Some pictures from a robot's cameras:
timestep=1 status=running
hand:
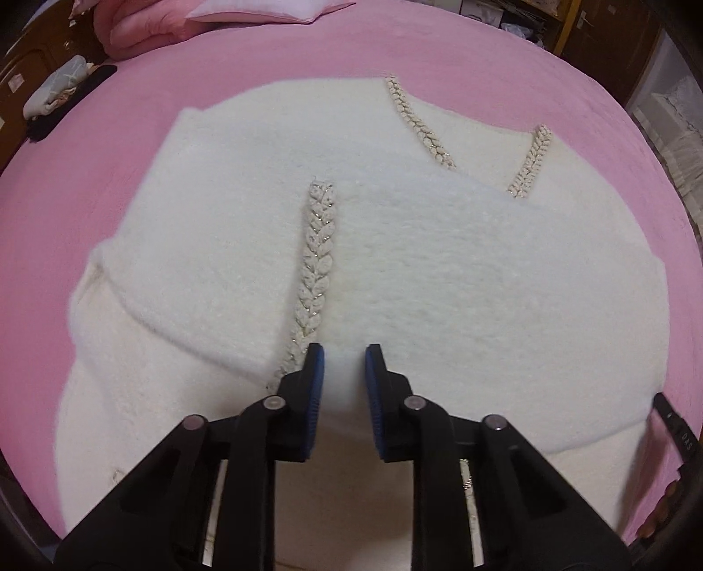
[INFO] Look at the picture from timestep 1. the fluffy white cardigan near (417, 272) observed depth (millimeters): 154
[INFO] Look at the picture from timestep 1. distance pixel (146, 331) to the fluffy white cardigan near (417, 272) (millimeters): 184
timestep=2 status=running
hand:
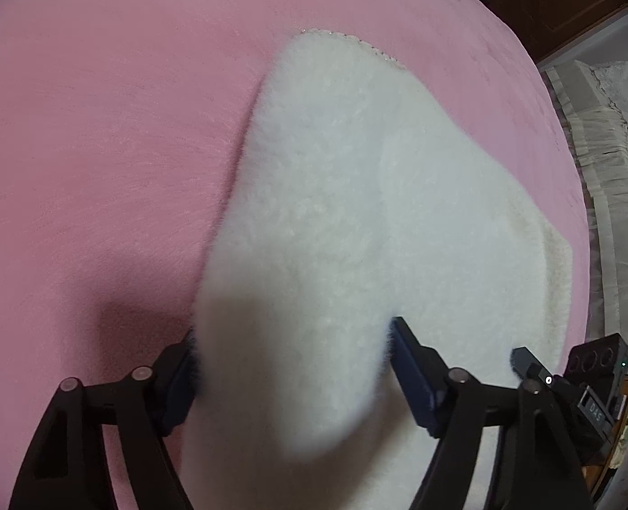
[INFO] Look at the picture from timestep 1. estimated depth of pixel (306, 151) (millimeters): 177
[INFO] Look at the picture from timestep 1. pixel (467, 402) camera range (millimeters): 136
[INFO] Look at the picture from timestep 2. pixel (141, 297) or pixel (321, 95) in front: pixel (141, 297)
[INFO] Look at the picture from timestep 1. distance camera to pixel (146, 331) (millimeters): 146
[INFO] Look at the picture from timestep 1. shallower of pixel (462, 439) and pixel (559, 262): pixel (462, 439)
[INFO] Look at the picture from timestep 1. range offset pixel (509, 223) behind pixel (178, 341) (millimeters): 24
